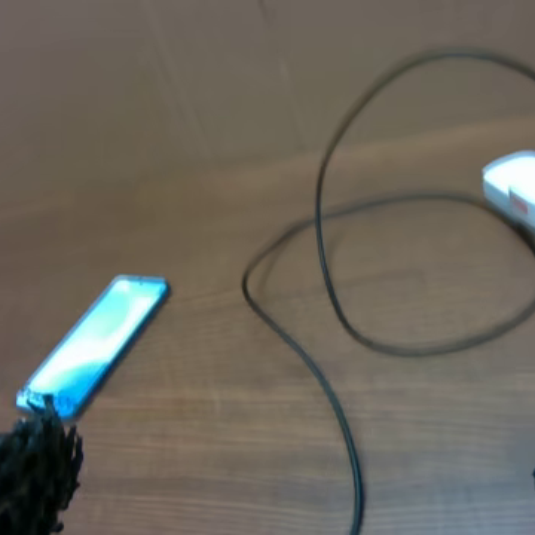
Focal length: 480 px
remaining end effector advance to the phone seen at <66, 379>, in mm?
270 mm ahead.

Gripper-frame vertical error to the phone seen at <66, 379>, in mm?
The gripper should go 196 mm down.

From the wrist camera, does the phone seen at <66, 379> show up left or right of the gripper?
Looks like left.

